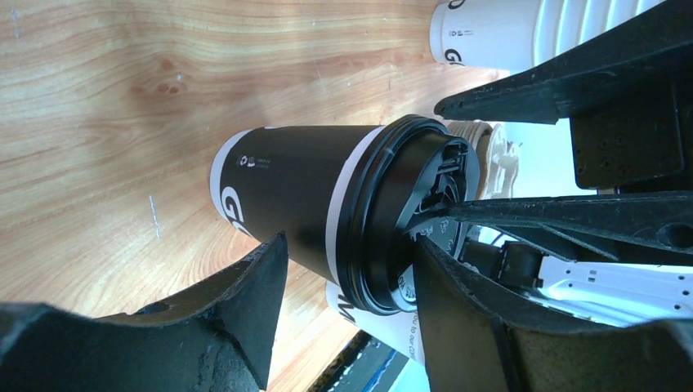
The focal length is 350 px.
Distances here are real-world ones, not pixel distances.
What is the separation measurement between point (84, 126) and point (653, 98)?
0.233 metres

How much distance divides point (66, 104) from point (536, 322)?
0.173 meters

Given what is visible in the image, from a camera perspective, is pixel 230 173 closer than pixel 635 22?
No

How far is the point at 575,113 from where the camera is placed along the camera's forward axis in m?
0.168

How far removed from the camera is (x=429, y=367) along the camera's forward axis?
0.363 feet

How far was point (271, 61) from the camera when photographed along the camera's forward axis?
213 millimetres

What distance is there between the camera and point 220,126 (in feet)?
0.636

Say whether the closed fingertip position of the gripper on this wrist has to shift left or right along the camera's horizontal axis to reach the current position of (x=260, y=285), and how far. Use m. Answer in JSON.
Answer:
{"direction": "left", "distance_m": 0.025}

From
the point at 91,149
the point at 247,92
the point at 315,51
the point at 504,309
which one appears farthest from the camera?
the point at 315,51

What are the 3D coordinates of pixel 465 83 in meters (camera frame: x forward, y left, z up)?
(0.497, -0.159, 0.164)

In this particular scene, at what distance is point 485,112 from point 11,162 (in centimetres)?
18.8

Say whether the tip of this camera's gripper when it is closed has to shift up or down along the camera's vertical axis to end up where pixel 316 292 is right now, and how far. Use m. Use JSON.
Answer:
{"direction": "down", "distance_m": 0.062}

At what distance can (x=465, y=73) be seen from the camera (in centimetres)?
48.9

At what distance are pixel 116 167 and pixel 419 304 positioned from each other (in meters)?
0.142

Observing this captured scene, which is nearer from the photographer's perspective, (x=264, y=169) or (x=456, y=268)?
(x=456, y=268)

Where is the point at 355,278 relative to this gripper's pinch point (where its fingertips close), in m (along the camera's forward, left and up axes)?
(-0.021, -0.002, -0.011)

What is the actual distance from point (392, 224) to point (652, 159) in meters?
0.115

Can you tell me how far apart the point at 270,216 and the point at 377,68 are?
8.04 inches

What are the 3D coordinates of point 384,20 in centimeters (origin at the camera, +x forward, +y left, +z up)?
(30.3, -2.7, 15.5)

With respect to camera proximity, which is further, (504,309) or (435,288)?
(435,288)

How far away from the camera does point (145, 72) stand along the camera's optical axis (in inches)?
6.19

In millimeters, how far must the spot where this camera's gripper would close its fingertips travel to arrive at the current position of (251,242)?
103

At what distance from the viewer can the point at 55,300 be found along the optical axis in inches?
5.74

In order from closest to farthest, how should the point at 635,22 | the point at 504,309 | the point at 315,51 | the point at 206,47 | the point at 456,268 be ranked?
the point at 504,309, the point at 456,268, the point at 635,22, the point at 206,47, the point at 315,51

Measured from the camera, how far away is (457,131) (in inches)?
13.93

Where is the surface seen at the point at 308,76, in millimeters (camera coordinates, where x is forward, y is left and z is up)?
(242, 31, 85)

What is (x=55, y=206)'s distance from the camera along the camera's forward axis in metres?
0.140
